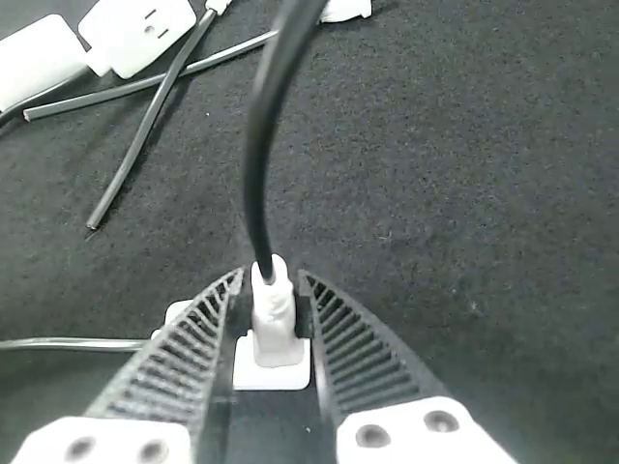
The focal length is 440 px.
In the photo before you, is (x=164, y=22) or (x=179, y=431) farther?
(x=164, y=22)

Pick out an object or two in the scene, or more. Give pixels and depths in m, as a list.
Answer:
- small white two-prong plug (271, 333): 0.125 m

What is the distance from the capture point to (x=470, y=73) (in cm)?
18.8

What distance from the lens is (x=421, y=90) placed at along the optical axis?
0.188m

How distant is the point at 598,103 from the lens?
0.571 feet

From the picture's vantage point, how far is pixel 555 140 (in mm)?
171

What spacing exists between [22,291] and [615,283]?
22.0cm

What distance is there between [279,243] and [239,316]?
0.057 meters

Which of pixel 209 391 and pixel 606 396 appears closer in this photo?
pixel 209 391

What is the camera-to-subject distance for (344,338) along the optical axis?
0.102 m

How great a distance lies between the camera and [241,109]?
0.651 feet

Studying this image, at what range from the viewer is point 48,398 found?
0.159 meters

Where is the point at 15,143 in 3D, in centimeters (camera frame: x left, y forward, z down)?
(13.7, 21.0, -4.0)

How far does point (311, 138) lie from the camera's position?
7.37 inches

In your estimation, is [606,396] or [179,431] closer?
[179,431]

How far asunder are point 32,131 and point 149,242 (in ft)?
0.299

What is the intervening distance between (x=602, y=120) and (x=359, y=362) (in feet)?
0.482

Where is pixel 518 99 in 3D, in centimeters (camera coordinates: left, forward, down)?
(-8.8, 18.0, -5.2)
